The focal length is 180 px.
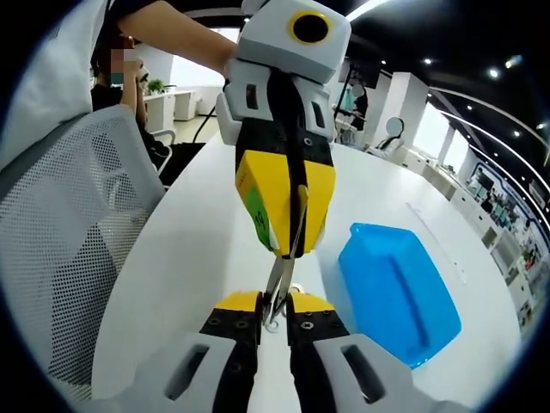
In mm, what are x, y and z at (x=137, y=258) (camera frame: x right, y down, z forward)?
(-151, 52, 149)

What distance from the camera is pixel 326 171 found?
0.311 ft

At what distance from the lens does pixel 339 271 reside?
0.202 metres

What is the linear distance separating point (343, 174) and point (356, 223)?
31.1 cm

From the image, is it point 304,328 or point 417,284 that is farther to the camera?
point 417,284

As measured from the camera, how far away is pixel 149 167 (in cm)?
21.6

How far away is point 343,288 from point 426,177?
10.526ft

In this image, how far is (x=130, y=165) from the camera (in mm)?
187

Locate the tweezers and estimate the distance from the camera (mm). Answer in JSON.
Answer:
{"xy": [283, 279], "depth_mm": 91}

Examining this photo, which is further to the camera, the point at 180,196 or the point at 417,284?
the point at 180,196

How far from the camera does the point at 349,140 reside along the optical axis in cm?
220.8

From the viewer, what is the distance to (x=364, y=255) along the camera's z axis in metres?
0.162

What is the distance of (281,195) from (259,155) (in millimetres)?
22

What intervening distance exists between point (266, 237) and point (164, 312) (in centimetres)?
12.7

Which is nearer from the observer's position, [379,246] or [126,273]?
[126,273]

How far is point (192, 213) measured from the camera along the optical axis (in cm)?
22.5

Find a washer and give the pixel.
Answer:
(272, 325)

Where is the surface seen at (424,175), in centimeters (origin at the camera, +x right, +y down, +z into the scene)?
(244.7, -56.7, 223.4)

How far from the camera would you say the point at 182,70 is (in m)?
2.974
